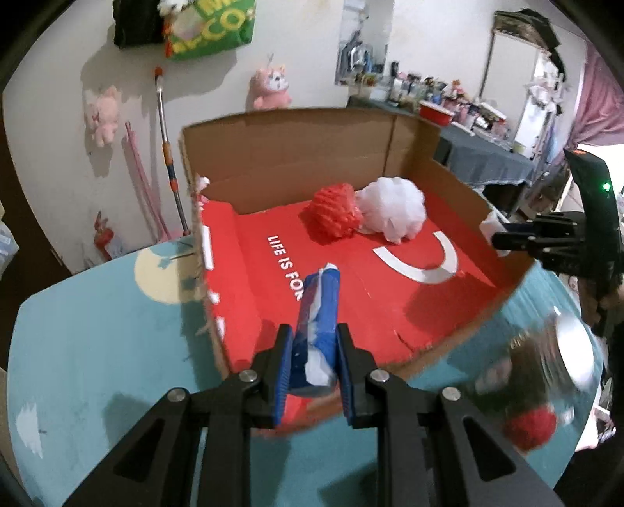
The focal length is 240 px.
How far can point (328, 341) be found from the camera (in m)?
0.104

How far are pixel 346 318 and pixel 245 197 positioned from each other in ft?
0.638

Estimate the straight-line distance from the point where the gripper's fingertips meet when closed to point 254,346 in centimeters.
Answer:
6.9

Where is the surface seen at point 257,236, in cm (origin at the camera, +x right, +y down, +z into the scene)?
(-6.7, -4.1, 28.3)

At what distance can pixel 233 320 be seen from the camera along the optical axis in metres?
0.182

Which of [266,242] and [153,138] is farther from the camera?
[153,138]

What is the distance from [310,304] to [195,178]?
197 mm

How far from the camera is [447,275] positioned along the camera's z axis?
26.8 centimetres

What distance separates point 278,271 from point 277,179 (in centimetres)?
12.3

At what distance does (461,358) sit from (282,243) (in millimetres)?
239

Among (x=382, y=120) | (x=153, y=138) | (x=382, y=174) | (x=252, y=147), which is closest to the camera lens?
(x=252, y=147)

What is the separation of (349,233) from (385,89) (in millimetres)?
1153

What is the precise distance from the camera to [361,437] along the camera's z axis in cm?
15.3

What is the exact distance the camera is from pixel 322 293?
0.127 metres

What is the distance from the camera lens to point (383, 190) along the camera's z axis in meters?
0.264

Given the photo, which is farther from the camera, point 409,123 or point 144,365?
point 409,123

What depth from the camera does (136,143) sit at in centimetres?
73.1

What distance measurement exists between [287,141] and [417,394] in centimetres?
27.7

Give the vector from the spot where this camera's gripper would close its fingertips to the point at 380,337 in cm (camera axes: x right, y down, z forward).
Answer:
(6.2, 2.6, 7.8)

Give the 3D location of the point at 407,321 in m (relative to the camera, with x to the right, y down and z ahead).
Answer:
(0.095, 0.050, 0.221)

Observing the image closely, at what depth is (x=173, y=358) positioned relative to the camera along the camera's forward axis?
0.181 meters

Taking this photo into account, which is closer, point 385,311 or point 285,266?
point 385,311

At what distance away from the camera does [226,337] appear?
0.550ft

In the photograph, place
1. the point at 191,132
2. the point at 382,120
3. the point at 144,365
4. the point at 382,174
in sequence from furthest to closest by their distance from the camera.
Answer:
the point at 382,174 → the point at 382,120 → the point at 191,132 → the point at 144,365

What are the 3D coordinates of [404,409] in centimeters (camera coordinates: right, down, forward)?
(2.8, 4.2, 6.0)

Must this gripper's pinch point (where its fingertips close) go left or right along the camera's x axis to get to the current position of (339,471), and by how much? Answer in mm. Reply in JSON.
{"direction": "right", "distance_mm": 21}

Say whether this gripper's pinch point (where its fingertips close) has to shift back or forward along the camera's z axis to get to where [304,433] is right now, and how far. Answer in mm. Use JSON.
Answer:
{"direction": "forward", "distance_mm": 24}
